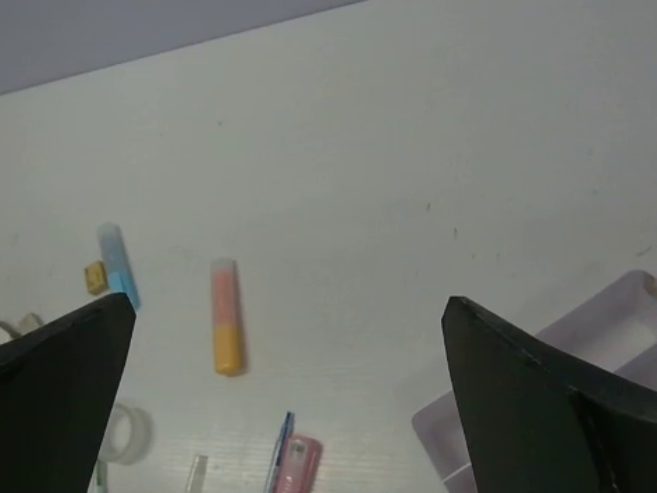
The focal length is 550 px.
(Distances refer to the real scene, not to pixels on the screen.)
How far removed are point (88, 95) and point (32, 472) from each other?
74.3cm

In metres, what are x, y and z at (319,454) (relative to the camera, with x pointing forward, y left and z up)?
(0.448, 0.008, -0.170)

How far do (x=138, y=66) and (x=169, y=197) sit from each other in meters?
0.237

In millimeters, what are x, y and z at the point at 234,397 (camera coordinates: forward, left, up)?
(491, 85, -136)

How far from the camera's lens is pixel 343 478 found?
1.432ft

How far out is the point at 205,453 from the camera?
0.478 metres

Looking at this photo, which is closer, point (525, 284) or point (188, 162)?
point (525, 284)

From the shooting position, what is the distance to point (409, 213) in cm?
51.6

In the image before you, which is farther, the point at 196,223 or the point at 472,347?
the point at 196,223

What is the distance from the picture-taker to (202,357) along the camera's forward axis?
518 millimetres

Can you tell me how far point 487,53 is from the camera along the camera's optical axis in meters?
0.566

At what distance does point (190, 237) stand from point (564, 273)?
366 millimetres

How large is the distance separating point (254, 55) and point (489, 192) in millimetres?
349

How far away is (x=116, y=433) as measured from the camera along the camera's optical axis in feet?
1.671

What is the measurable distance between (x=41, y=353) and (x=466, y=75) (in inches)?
21.20

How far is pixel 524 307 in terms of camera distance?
0.450m

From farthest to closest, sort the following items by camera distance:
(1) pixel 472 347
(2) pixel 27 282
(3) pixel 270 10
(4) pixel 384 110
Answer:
1. (3) pixel 270 10
2. (2) pixel 27 282
3. (4) pixel 384 110
4. (1) pixel 472 347

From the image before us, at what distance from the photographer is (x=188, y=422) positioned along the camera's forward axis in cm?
49.4

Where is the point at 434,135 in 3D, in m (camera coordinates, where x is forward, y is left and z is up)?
(0.543, -0.105, 0.110)

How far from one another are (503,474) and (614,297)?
32.7 cm

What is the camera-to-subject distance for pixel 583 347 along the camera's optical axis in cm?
41.4

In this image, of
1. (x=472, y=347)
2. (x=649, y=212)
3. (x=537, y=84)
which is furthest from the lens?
(x=537, y=84)

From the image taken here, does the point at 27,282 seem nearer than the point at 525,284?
No
